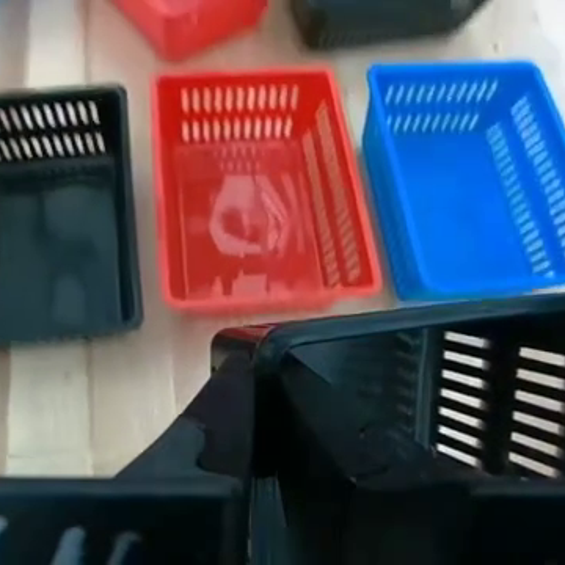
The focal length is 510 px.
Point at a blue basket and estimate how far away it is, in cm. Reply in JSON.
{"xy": [493, 226], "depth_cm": 33.1}
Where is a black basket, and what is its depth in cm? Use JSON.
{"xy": [29, 261], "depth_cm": 30.8}
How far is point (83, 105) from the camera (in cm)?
30.6
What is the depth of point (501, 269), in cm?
32.0
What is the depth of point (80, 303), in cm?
29.9
